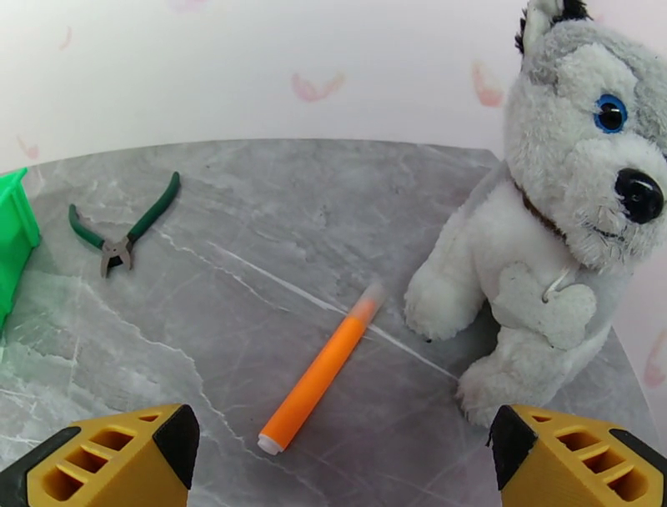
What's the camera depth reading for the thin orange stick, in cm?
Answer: 17
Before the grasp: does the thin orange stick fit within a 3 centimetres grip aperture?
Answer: yep
